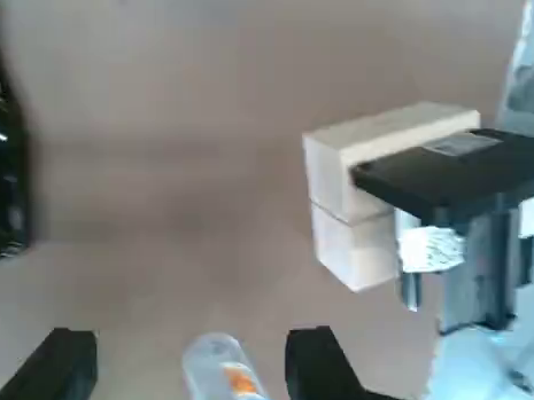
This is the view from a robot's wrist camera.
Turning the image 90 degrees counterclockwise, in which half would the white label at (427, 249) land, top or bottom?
top
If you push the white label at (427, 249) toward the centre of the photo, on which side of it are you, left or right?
right
